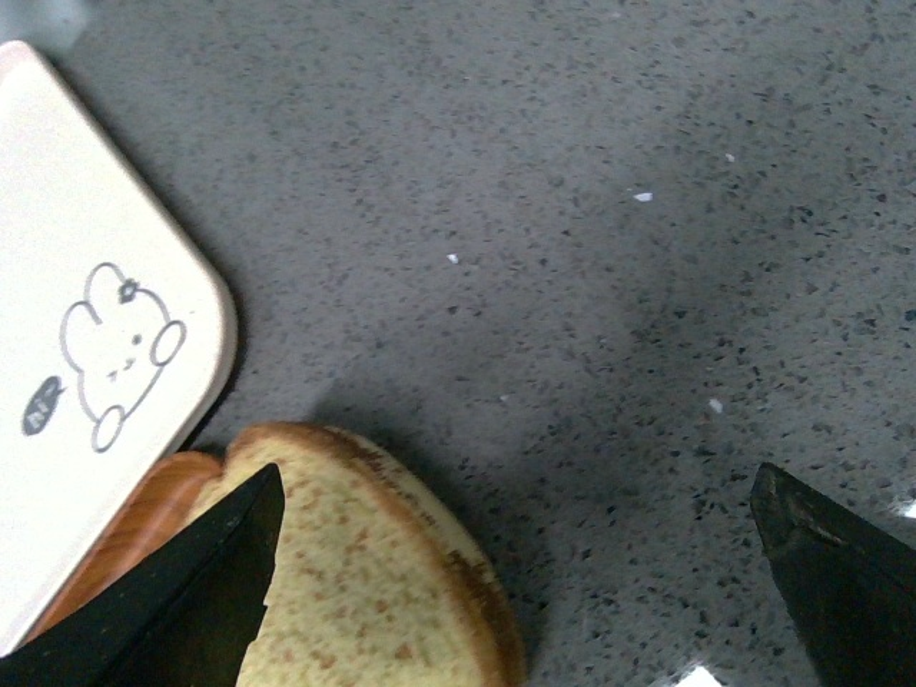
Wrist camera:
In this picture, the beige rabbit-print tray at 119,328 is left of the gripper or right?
left

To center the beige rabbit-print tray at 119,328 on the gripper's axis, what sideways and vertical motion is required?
left: 6.0 in / down: 1.7 in

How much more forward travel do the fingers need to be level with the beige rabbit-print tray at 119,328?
about 5.4 in

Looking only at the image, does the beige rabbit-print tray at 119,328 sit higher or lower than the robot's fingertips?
higher

